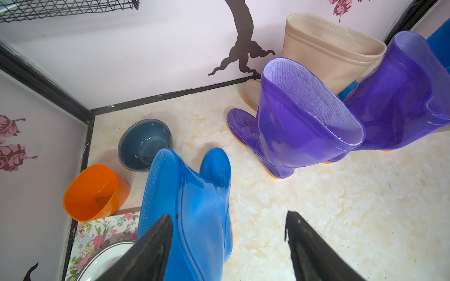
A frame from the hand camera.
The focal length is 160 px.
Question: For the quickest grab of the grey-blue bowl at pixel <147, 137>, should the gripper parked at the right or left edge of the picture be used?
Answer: left

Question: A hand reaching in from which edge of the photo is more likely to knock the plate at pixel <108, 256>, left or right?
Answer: left

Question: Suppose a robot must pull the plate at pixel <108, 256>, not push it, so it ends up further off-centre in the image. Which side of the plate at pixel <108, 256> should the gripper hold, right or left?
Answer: left

